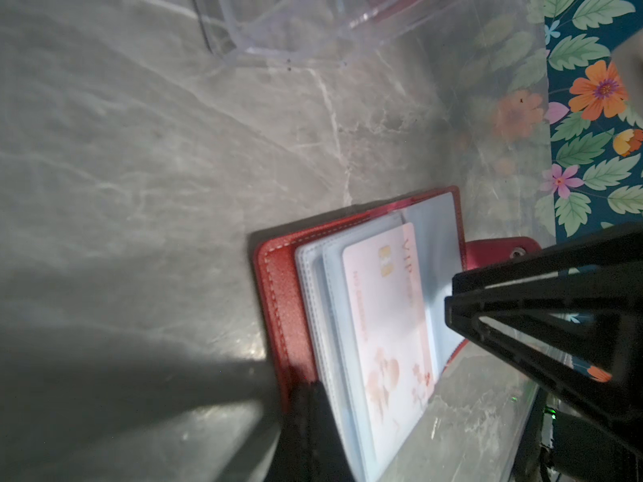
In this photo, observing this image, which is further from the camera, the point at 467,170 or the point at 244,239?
the point at 467,170

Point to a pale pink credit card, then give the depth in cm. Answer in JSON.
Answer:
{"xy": [390, 326], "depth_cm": 12.5}

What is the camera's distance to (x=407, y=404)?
134 mm

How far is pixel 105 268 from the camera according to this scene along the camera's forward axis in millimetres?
63

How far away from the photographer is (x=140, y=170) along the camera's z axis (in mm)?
68

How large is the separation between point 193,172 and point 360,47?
101 millimetres

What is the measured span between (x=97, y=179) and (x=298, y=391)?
3.13 inches

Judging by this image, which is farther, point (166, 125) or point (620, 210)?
point (620, 210)

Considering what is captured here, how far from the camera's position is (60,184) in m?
0.06

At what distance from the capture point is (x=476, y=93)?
22.8 centimetres

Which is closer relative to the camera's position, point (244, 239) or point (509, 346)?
point (244, 239)

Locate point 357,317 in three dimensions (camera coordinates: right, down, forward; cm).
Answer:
(1.4, 2.9, 11.0)

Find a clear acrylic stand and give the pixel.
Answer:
[286, 37]

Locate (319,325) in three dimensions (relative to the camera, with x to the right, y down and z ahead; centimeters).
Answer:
(-0.1, 2.9, 9.9)

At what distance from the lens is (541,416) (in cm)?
34.3

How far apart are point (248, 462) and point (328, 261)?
6.6 centimetres

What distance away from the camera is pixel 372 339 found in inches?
4.58

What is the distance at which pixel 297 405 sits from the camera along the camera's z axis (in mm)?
80

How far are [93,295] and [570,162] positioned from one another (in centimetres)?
71.2
